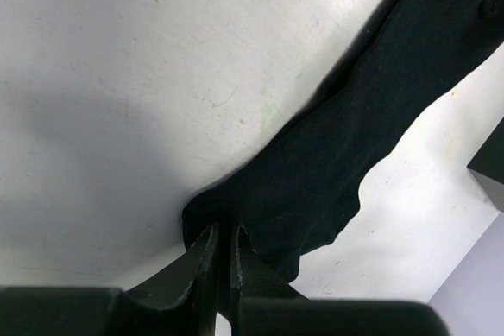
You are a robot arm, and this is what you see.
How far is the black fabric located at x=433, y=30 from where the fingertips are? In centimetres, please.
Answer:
About 14.4 centimeters from the black fabric.
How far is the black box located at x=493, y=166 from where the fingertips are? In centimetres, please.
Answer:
About 31.4 centimeters from the black box.
